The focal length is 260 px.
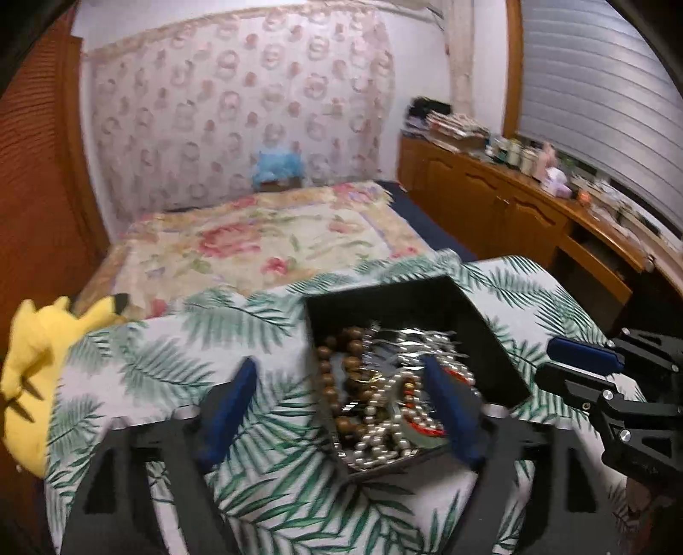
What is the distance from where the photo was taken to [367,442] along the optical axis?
141 millimetres

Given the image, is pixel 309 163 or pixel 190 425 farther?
pixel 309 163

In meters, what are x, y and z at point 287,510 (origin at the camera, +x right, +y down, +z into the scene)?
(-0.035, 0.142, 0.122)

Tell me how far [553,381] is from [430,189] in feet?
6.129

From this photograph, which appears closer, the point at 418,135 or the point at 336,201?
the point at 336,201

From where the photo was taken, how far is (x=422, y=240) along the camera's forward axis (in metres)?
0.949

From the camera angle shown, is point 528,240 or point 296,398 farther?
point 528,240

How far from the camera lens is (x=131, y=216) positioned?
1535mm

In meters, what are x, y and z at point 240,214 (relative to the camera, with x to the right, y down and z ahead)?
(-0.455, -0.346, 1.098)

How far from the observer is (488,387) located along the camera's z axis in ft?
0.555

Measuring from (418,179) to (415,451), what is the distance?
2.012 m

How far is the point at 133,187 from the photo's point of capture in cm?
141.3

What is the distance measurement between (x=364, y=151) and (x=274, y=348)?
2.010 metres

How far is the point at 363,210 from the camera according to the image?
3.748ft

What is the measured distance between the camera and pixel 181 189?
1596 millimetres

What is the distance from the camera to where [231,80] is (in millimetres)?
1242

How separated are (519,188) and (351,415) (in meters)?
1.358

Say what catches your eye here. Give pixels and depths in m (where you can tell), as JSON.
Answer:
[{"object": "yellow plush", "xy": [38, 366]}, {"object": "wooden cabinet", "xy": [512, 213], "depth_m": 1.096}, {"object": "box", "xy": [409, 299], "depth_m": 0.214}]
